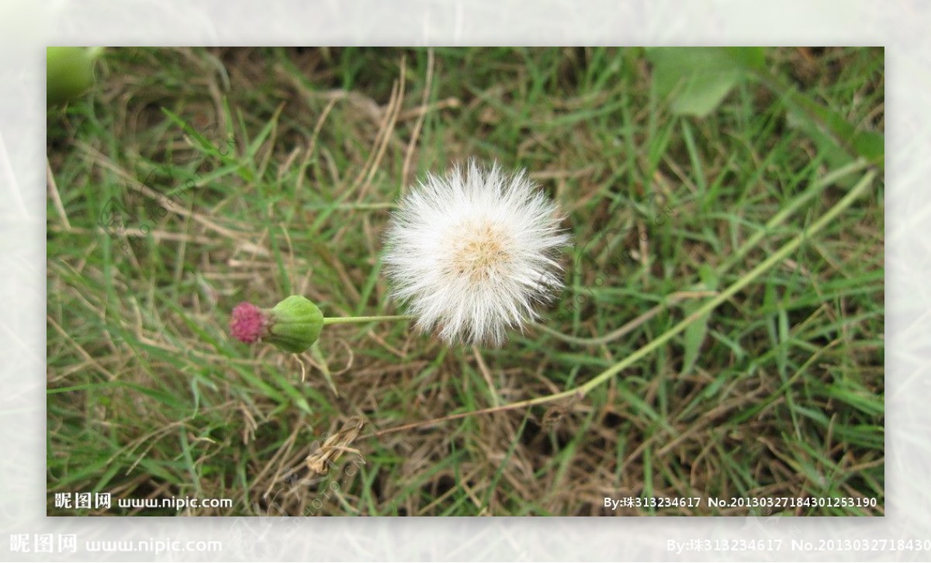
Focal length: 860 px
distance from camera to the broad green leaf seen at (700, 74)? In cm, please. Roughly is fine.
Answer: ~15 cm
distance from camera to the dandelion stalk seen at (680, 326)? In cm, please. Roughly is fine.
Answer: ~14 cm
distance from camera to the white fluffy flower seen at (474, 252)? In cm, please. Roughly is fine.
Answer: ~12 cm
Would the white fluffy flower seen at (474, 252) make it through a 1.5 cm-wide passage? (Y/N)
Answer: N
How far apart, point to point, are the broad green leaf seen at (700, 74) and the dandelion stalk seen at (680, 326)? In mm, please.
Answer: ~43 mm
